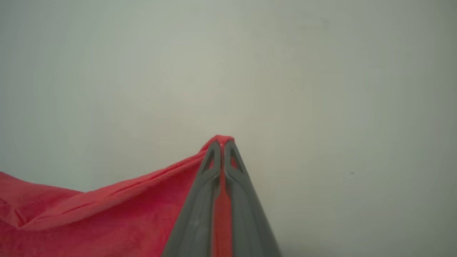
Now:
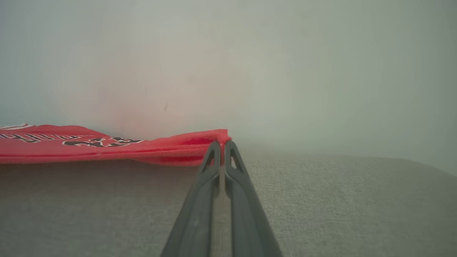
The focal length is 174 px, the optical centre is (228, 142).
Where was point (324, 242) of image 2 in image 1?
out of view
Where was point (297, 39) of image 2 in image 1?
[294, 196]
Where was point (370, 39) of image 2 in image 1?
[345, 200]
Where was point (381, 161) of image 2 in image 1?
out of view
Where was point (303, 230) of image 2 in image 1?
out of view
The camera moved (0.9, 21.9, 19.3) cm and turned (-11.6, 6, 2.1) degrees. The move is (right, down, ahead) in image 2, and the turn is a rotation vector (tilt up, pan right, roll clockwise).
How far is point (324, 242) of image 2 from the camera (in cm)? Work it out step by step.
Same point in image 1: out of view, so can't triangulate
Estimated depth ≈ 12.7 cm
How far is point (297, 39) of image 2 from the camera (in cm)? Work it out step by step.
Same point in image 1: (294, 196)
Lens distortion: small
With the camera's turn undone = (294, 196) rotated by (11.6, -6, -2.1) degrees = (273, 156)
Parallax in y = 156 − 39 = 117 px
Pixels from centre = 156 − 142 = 14 px
Depth = (focal length × move down − pixels from centre × move ahead) ÷ parallax = (174 × 21.9 − 14 × 19.3) ÷ 117 = (3810.6 − 270.2) ÷ 117 = 3540.4 ÷ 117 = 30.3 cm
